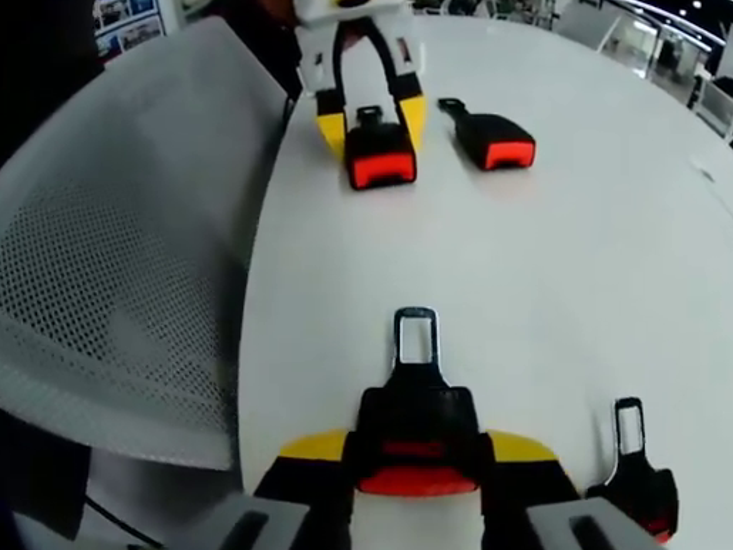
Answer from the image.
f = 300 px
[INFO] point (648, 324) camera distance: 12 centimeters
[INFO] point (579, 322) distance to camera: 14 centimeters
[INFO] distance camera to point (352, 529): 10 centimeters
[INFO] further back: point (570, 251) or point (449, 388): point (570, 251)
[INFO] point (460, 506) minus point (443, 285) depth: -7 centimeters
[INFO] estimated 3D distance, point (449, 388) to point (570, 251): 13 centimeters
